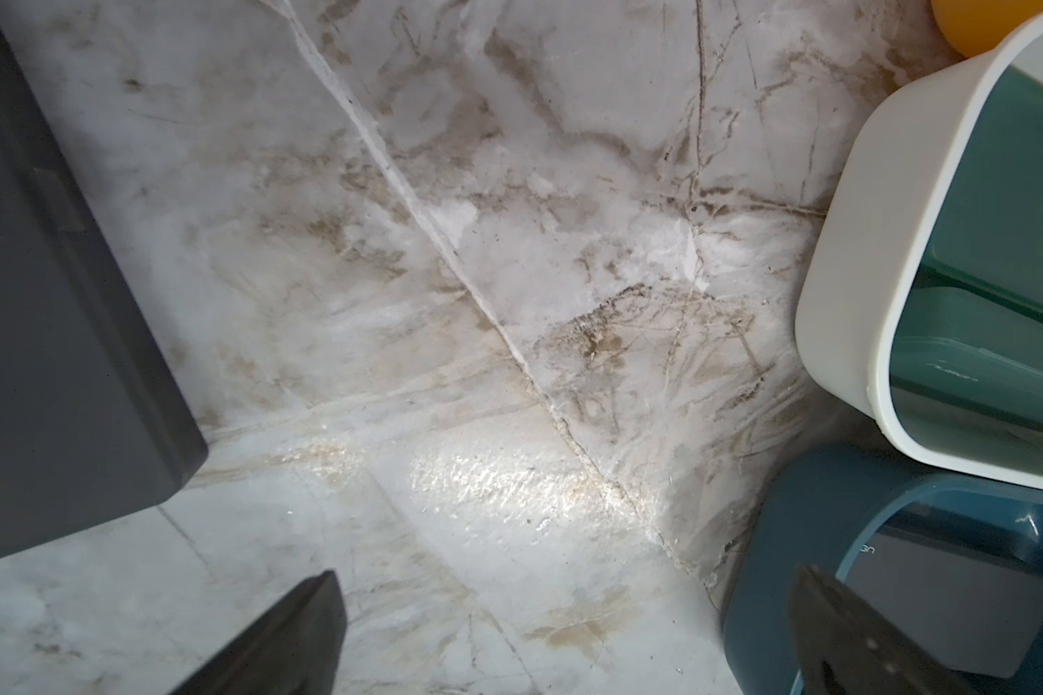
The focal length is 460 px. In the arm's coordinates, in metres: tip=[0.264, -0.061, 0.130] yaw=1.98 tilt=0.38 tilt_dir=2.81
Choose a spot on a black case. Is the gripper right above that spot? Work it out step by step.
Black case: pixel (58, 439)
Spot straight below the gripper: (498, 401)
Error right in the picture ≈ -0.144 m
Error up in the picture ≈ 0.009 m, after correcting for the viewing angle (in raw pixels, the point is below the landing spot)
Picture right, in the arm's axes = (cos(yaw), sin(yaw)) = (cos(1.98), sin(1.98)) = (-0.398, 0.917)
Picture up, in the arm's axes = (-sin(yaw), cos(yaw)) = (-0.917, -0.398)
Move = error right · picture right + error up · picture up = -0.144 · (-0.398, 0.917) + 0.009 · (-0.917, -0.398) = (0.049, -0.136) m
Goal = tip + move = (0.264, -0.061) + (0.049, -0.136) = (0.313, -0.197) m
Length of the move = √(0.049² + (-0.136)²) = 0.145 m
Lined up (within 0.02 m)? 0.145 ≥ 0.02, so no
